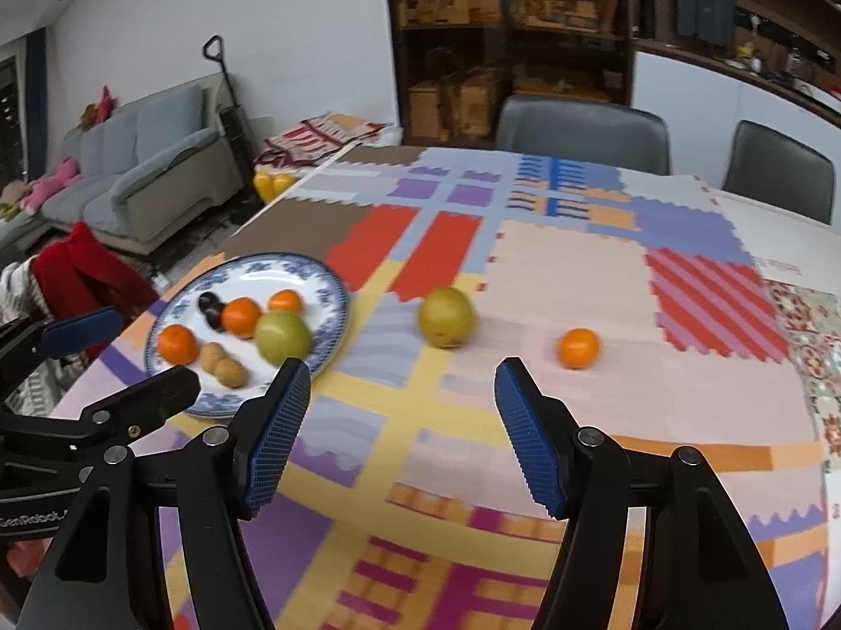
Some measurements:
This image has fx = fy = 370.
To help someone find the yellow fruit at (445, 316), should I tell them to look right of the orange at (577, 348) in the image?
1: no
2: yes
1
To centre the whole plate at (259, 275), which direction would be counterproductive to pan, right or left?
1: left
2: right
2
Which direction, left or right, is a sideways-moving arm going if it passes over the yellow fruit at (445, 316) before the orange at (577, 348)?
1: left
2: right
2
